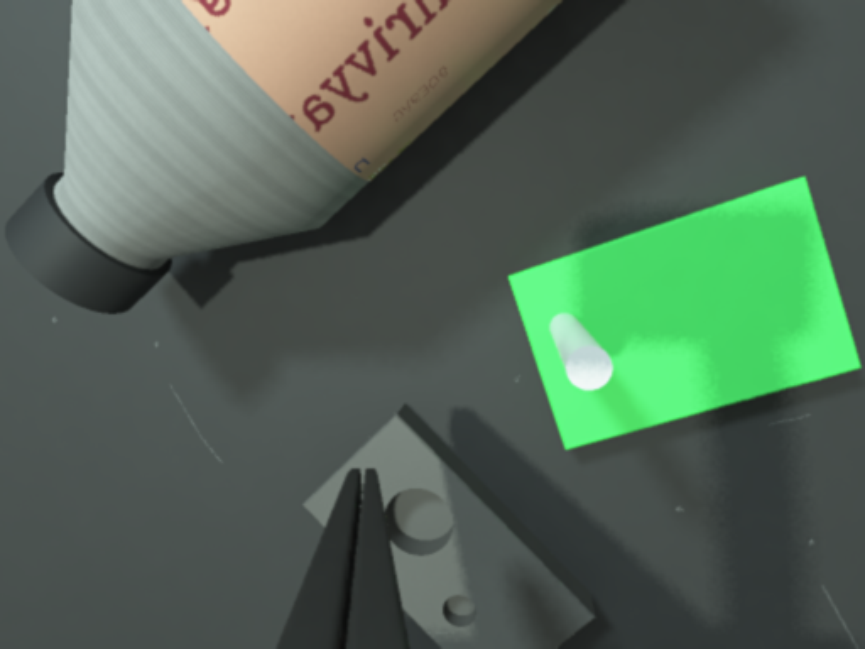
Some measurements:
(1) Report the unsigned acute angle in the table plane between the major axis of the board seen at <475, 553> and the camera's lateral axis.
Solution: 45 deg
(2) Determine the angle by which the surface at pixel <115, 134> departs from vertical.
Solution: 59 deg
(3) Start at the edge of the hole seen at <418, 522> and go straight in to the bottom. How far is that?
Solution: 0.8 centimeters
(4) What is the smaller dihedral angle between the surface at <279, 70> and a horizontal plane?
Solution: 30 deg
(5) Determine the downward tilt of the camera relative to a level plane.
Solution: 79 deg
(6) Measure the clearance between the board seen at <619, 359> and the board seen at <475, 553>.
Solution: 2.4 centimeters
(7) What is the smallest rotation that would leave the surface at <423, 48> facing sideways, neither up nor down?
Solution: 33 deg
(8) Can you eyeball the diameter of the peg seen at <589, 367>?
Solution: 0.7 centimeters
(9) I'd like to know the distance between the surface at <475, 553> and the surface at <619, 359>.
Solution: 6.0 centimeters
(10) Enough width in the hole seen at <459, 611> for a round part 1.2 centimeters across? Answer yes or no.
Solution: No
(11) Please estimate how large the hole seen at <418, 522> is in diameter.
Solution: 1.8 centimeters
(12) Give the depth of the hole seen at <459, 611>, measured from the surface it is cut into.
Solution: 0.5 centimeters
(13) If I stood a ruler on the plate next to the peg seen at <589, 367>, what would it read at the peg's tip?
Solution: 5.1 centimeters
